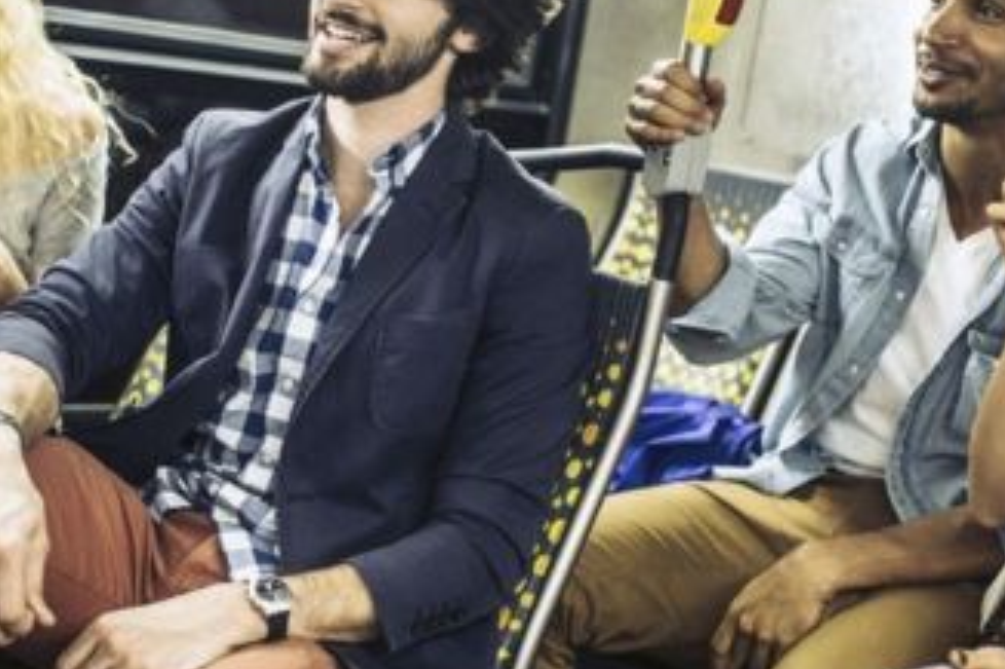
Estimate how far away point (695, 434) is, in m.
3.488
